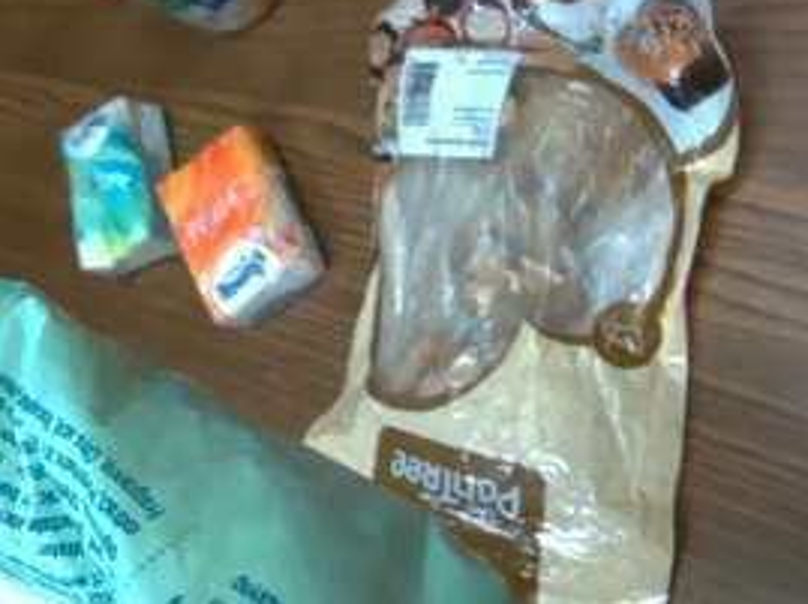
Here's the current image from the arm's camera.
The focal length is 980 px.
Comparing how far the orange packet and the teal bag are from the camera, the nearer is the teal bag.
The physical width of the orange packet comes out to 5.4 centimetres.
